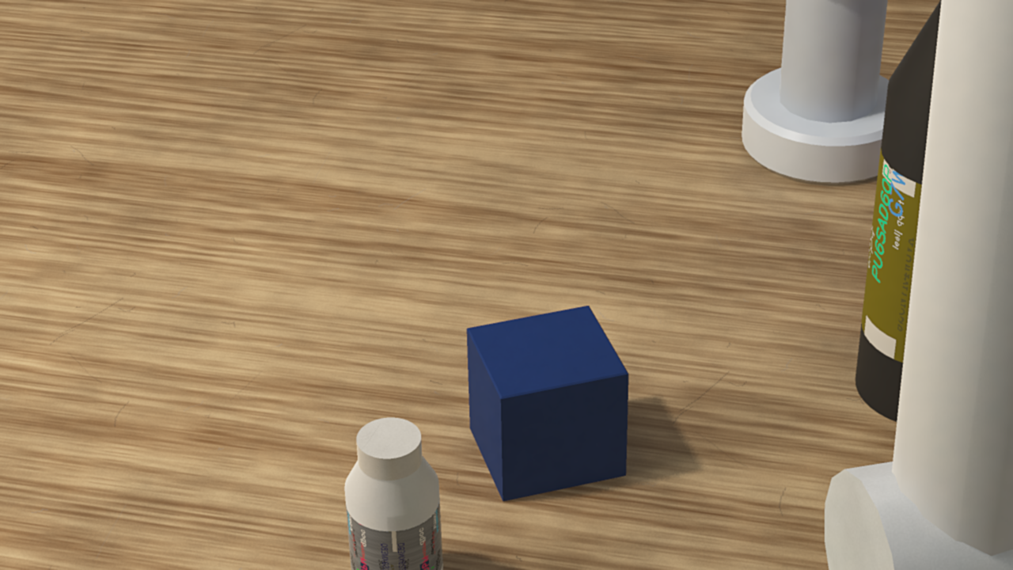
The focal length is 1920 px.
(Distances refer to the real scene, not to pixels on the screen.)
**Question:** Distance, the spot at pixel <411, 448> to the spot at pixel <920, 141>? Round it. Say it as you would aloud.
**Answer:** twelve inches

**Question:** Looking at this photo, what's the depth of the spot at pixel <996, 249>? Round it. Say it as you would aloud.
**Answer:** twenty-six inches

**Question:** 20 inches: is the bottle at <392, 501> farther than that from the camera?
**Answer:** yes

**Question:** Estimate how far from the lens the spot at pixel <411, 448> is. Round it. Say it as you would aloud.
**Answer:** thirty-five inches

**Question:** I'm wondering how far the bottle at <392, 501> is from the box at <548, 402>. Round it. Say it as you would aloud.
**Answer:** four inches

